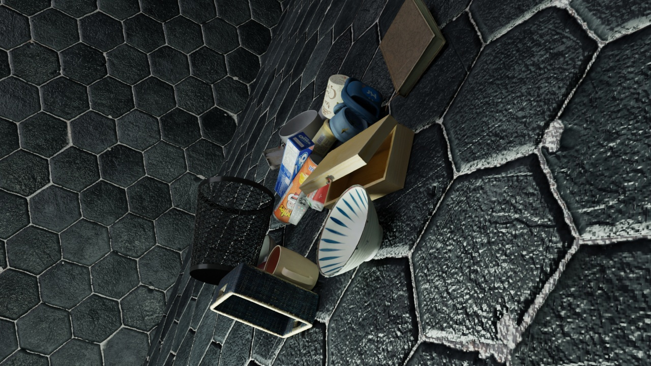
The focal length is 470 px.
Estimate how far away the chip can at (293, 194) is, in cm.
127.6
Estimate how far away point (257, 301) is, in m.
0.945
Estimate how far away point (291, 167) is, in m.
1.266
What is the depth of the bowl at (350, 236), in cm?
85.7
